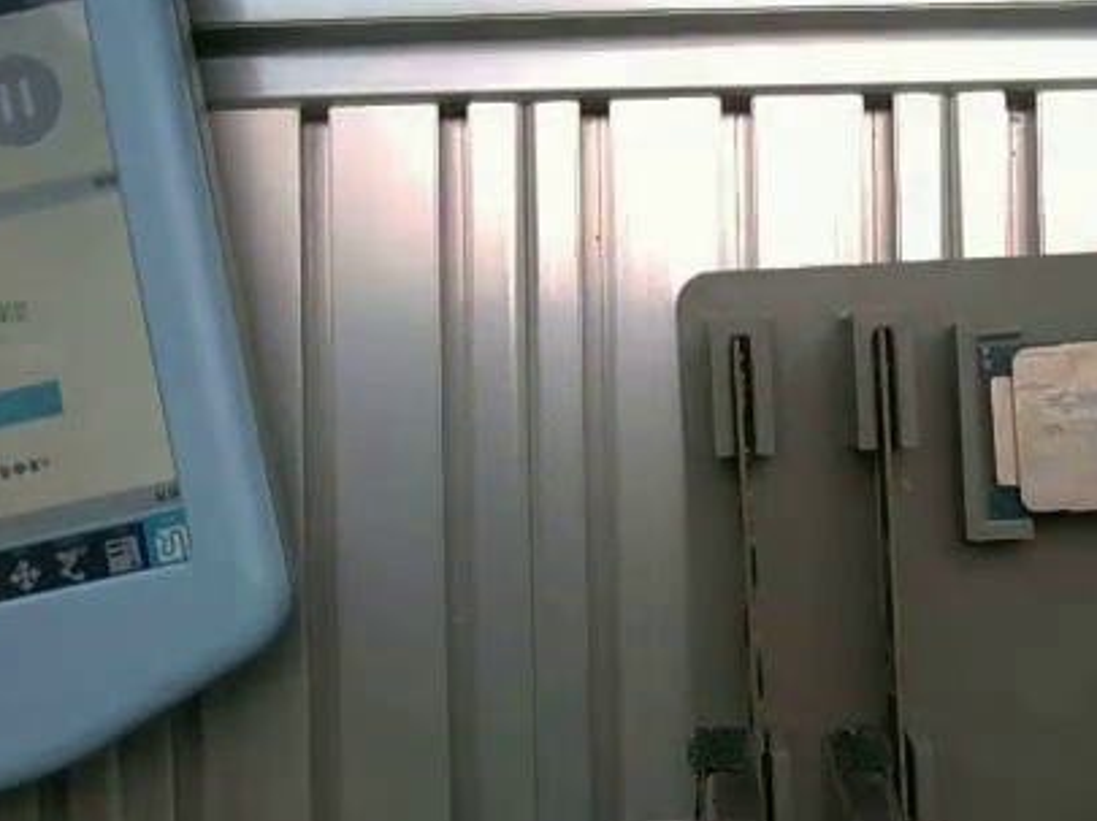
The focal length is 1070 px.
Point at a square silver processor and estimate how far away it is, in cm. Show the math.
Location: (1087, 413)
Edges: (1083, 342), (1092, 510)
Size in pixels = sqrt((1092 - 1083)^2 + (510 - 342)^2) = 168 px
True size ≈ 4.3 cm
Depth = focal length * true size / size in pixels = 1070 * 4.3 / 168 = 27.4 cm
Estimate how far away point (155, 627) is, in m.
0.26
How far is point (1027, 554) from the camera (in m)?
0.29
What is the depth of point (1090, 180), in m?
0.30
